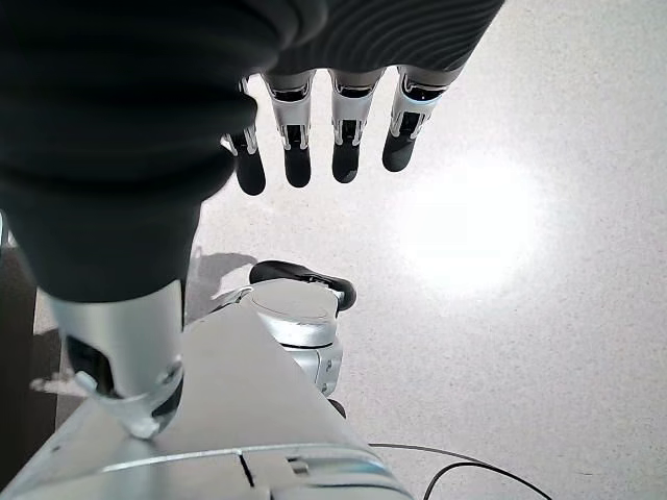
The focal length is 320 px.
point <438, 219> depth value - 597 millimetres
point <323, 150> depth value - 624 millimetres
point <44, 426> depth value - 637 millimetres
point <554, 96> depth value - 569 millimetres
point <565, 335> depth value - 571 millimetres
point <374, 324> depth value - 611 millimetres
